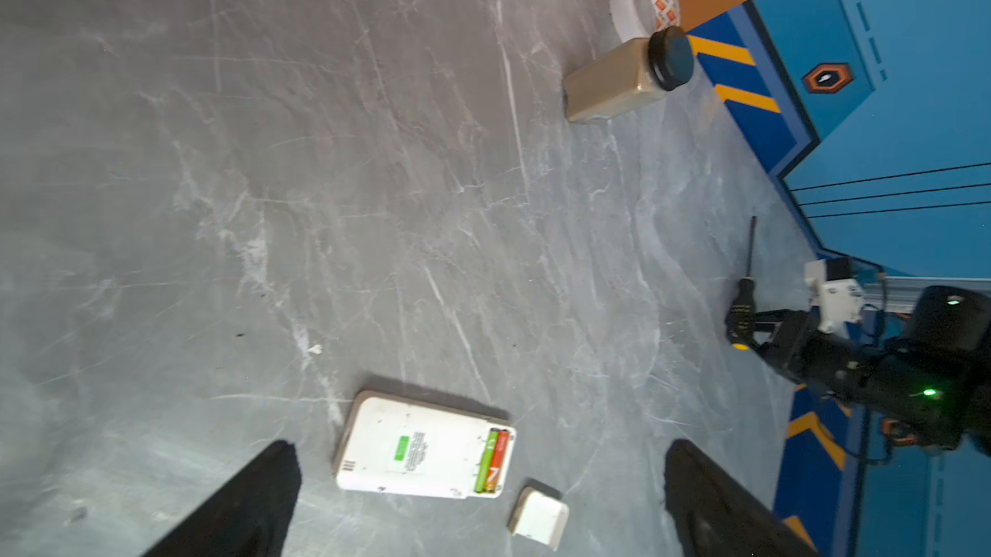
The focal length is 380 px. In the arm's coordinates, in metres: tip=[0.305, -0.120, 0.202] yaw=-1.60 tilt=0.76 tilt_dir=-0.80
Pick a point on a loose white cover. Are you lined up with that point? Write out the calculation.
Loose white cover: at (539, 517)
Going straight down, the gripper lands at: (319, 340)
Error right in the picture ~ 0.184 m
Error up in the picture ~ -0.165 m
Picture right, in the arm's axes = (cos(yaw), sin(yaw)) = (cos(-1.60), sin(-1.60)) = (-0.029, -1.000)
Picture up, in the arm's axes = (-sin(yaw), cos(yaw)) = (1.000, -0.029)
Move = error right * picture right + error up * picture up = 0.184 * (-0.029, -1.000) + (-0.165) * (1.000, -0.029) = (-0.170, -0.179) m
New position = tip + move = (0.305, -0.120) + (-0.170, -0.179) = (0.135, -0.299) m
Length of the move = sqrt((-0.170)**2 + (-0.179)**2) = 0.247 m
Lined up (within 0.02 m)? 0.247 >= 0.02, so no
